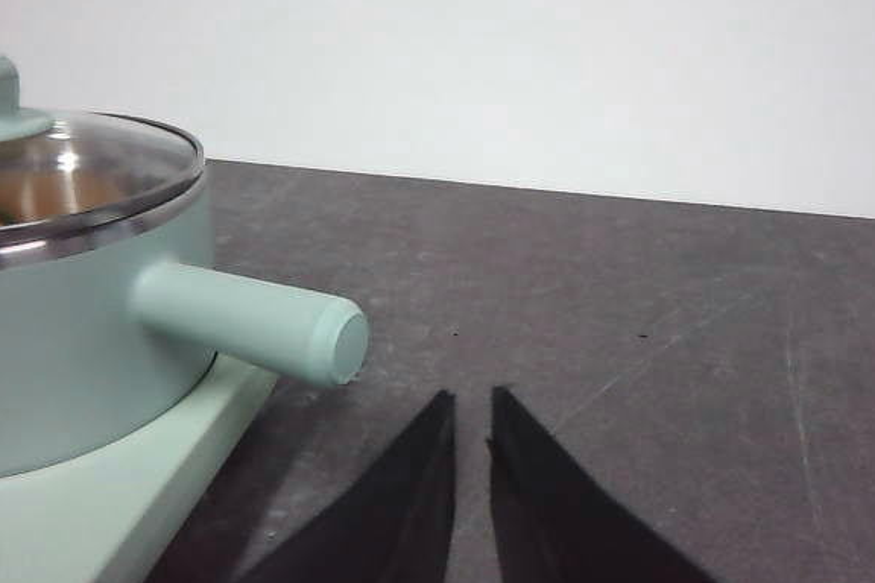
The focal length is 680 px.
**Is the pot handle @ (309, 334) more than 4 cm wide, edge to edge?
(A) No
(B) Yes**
A

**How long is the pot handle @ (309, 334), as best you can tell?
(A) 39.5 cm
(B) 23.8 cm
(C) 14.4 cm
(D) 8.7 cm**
D

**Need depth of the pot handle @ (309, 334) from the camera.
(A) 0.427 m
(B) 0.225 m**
B

